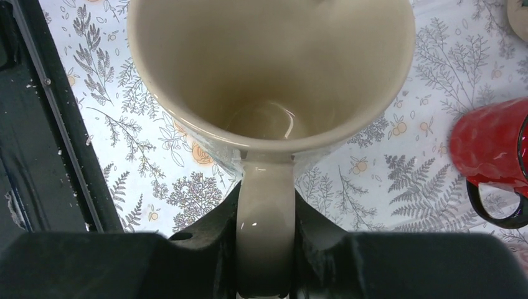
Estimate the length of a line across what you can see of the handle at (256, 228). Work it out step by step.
Real size ≈ 1.8 cm
Opposite edges: (236, 228), (294, 228)
Apparent size = 294 - 236 = 58 px
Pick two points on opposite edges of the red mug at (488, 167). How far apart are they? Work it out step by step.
Real size ≈ 10.7 cm
Opposite edges: (488, 105), (488, 221)
Apparent size = 221 - 105 = 116 px
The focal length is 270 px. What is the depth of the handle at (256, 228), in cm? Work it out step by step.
Depth = focal length * real size / apparent size = 270 * 1.8 / 58 = 8.4 cm
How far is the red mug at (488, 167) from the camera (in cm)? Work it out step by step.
Depth = focal length * real size / apparent size = 270 * 10.7 / 116 = 24.9 cm
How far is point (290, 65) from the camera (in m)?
0.15
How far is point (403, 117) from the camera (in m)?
0.29
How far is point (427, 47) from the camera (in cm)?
28.7
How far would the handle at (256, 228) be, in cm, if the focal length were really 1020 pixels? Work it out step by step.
Depth = focal length * real size / apparent size = 1020 * 1.8 / 58 = 31.7 cm
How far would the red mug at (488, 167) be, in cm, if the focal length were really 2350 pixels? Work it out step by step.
Depth = focal length * real size / apparent size = 2350 * 10.7 / 116 = 216.8 cm
